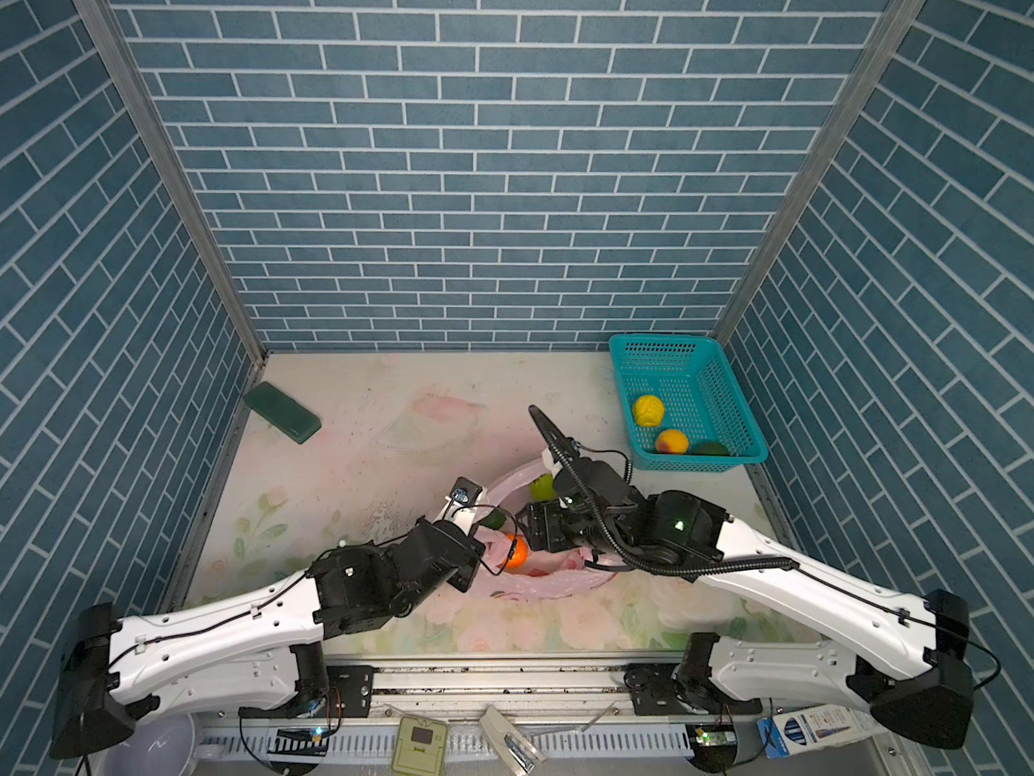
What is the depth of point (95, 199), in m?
0.739
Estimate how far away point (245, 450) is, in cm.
107.6
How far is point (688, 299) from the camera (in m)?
1.153
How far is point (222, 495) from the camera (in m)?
0.978
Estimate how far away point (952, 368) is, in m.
0.654
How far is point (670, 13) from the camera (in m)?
0.729
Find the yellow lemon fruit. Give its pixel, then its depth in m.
(649, 409), 1.054 m
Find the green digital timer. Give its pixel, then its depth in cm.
(421, 745), 69.1 cm
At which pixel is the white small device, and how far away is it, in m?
(515, 749), 0.688 m
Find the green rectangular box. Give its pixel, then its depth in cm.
(296, 421), 110.1 cm
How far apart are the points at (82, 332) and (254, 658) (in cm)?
52.6
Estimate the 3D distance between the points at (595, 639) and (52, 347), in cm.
93.3
